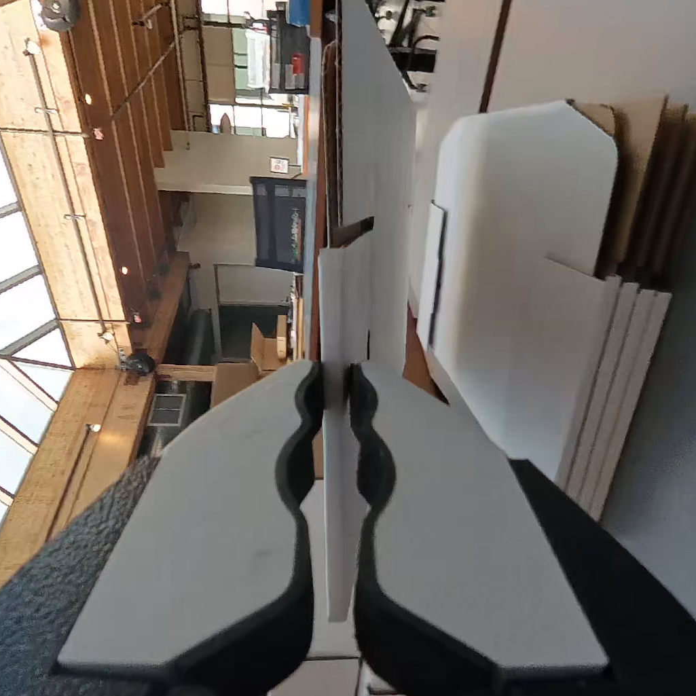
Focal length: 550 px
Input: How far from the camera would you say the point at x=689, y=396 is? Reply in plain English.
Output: It's about 0.174 m away.
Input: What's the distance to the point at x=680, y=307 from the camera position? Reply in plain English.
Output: I'd estimate 0.182 m.
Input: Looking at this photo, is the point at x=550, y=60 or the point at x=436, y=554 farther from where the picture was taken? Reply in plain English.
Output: Farther: the point at x=550, y=60
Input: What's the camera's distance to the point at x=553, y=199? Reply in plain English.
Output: Around 0.219 m.
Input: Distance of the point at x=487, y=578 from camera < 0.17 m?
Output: yes
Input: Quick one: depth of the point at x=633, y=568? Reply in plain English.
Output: Its depth is about 0.072 m.
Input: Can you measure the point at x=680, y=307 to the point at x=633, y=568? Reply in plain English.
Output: It's about 0.136 m.
